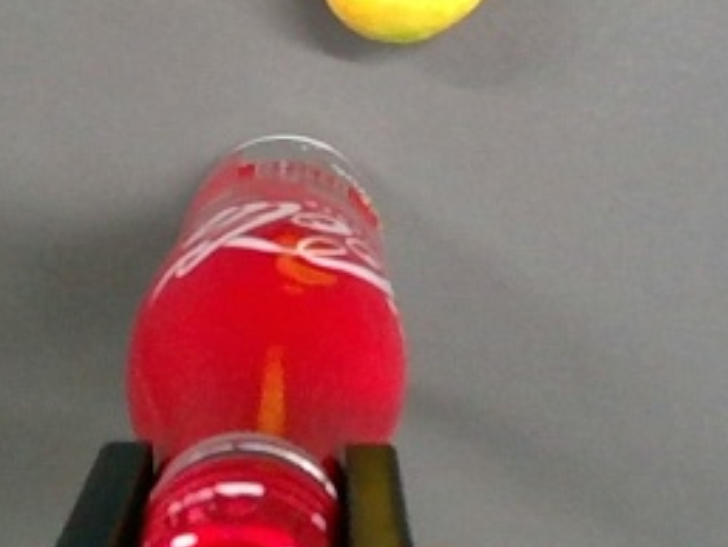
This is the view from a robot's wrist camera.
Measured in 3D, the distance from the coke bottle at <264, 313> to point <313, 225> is 3 cm.
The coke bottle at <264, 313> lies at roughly 18 cm from the camera.
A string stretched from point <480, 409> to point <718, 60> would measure 12 cm.
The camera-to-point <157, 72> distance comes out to 29 cm.
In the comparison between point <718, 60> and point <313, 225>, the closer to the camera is point <313, 225>.
